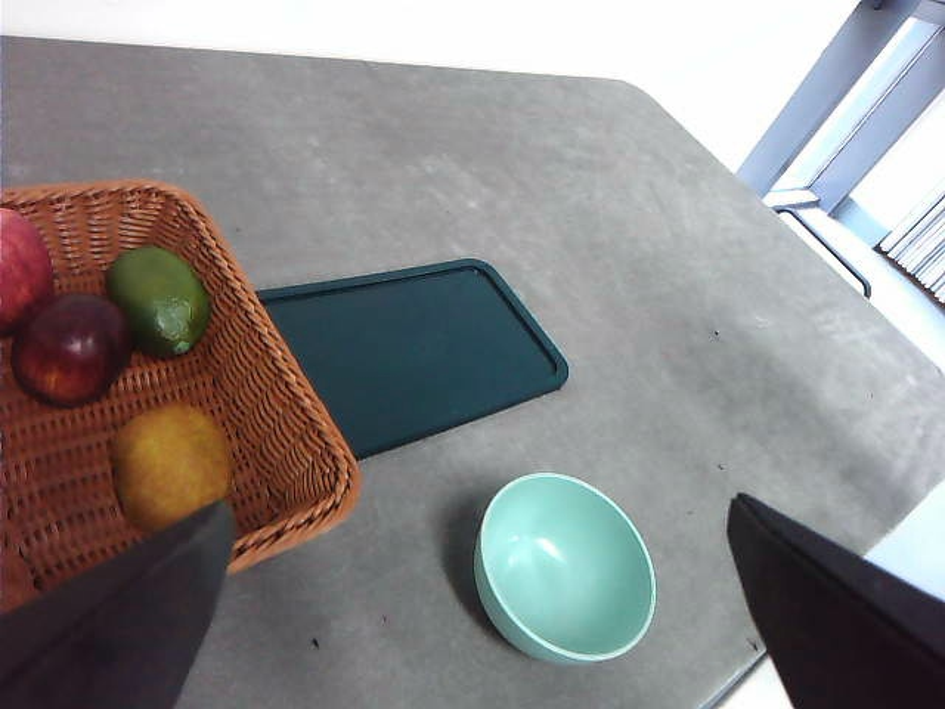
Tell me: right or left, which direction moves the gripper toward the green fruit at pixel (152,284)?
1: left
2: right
1
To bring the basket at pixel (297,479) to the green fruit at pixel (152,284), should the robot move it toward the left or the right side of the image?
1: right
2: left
2
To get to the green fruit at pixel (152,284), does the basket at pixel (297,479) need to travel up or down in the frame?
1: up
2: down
1
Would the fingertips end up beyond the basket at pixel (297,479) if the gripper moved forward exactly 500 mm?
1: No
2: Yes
2
